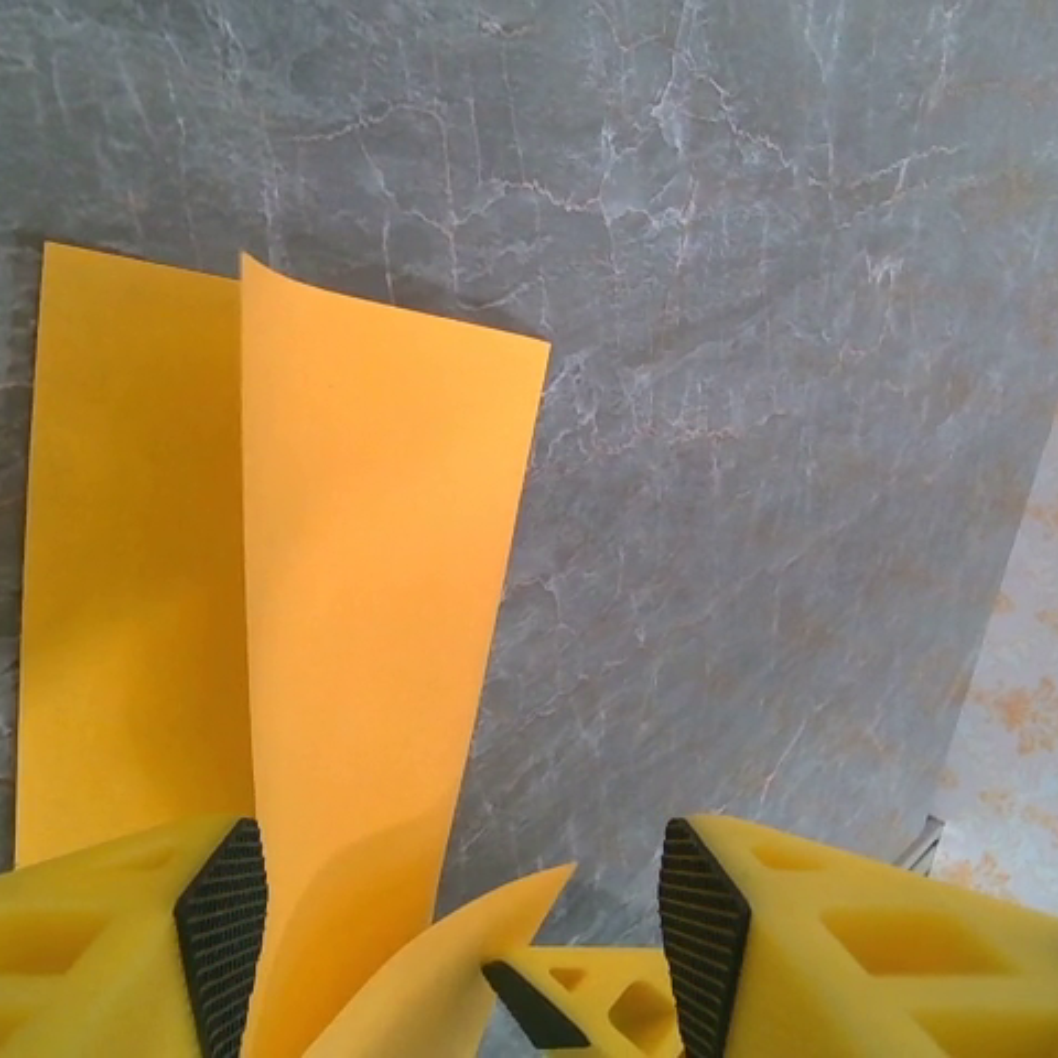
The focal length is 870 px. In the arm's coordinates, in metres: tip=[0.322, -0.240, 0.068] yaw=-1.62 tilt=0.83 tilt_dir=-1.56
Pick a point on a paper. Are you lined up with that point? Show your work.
Paper: at (135, 726)
Going straight down, the gripper lands at: (190, 669)
Offset right in the image ≈ -0.010 m
Offset up in the image ≈ -0.005 m
Image right, in the arm's axes = (cos(yaw), sin(yaw)) = (cos(-1.62), sin(-1.62)) = (-0.049, -0.999)
Image up, in the arm's axes = (-sin(yaw), cos(yaw)) = (0.999, -0.049)
Move = offset right × image right + offset up × image up = -0.010 × (-0.049, -0.999) + (-0.005) × (0.999, -0.049) = (-0.005, 0.010) m
New position = tip + move = (0.322, -0.240) + (-0.005, 0.010) = (0.317, -0.230) m
Length of the move = √((-0.005)² + 0.010²) = 0.011 m
Lined up (within 0.02 m)? 0.011 < 0.02, so yes
